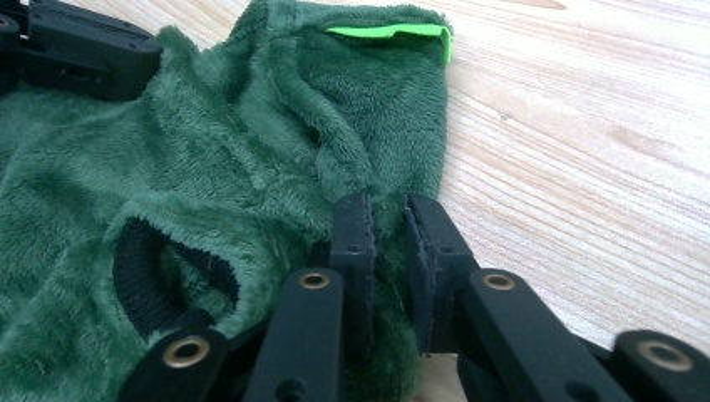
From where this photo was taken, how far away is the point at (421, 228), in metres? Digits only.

0.081

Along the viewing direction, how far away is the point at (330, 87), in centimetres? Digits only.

10.1

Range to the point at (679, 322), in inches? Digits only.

3.8

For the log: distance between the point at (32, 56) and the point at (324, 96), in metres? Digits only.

0.105

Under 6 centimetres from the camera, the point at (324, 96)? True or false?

false

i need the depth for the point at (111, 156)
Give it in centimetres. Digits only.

10.0

